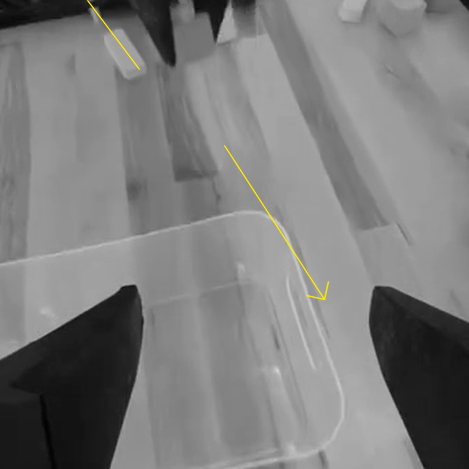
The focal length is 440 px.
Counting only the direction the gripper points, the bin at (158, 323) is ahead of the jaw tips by 18.2 cm.
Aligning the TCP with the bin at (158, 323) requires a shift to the left.
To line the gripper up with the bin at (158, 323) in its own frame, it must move 11.9 cm down.
